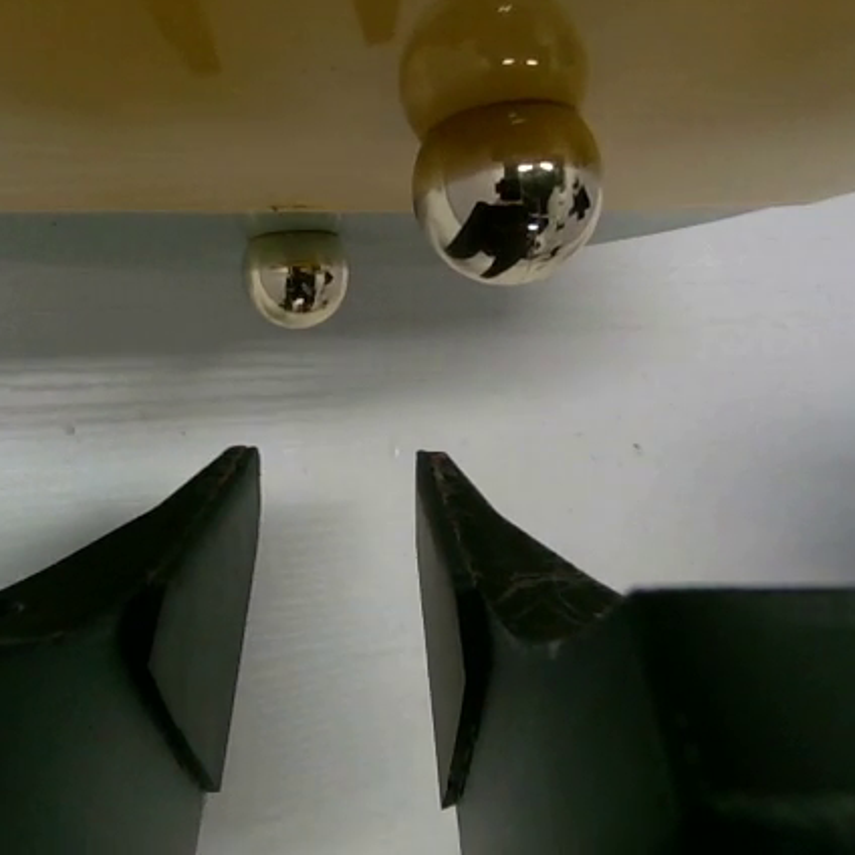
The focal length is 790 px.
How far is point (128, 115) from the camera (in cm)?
9.4
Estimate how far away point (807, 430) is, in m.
0.300
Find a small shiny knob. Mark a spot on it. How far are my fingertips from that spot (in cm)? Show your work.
Where the fingertips would meet: at (335, 468), depth ~ 14.9 cm
Small shiny knob: at (295, 271), depth ~ 16.3 cm
Forward = object depth - fingertip depth = 16.3 - 14.9 = 1.4 cm
Right of the fingertips ~ -0.9 cm
Down from the fingertips ~ -3.9 cm
Total distance = sqrt(forward**2 + right**2 + down**2) = sqrt(1.4**2 + (-0.9)**2 + (-3.9)**2) = 4.2 cm
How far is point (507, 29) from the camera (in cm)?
7.9
